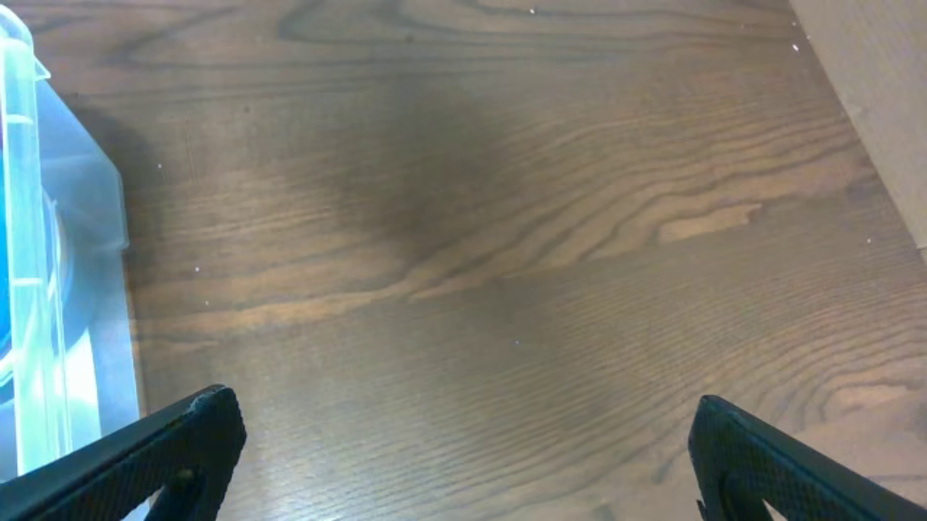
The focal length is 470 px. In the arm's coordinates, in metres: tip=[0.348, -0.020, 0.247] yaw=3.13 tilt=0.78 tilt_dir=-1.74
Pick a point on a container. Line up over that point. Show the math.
Container: at (49, 316)
Where the gripper would land: (404, 425)
Offset right in the image ≈ -0.162 m
Offset up in the image ≈ 0.043 m
Image right, in the arm's axes = (cos(yaw), sin(yaw)) = (cos(3.13), sin(3.13)) = (-1.000, 0.012)
Image up, in the arm's axes = (-sin(yaw), cos(yaw)) = (-0.012, -1.000)
Move = offset right · image right + offset up · image up = -0.162 · (-1.000, 0.012) + 0.043 · (-0.012, -1.000) = (0.161, -0.045) m
New position = tip + move = (0.348, -0.020) + (0.161, -0.045) = (0.509, -0.065) m
Distance to move = √(0.161² + (-0.045)²) = 0.167 m
Lined up already (within 0.02 m)? 0.167 ≥ 0.02, so no
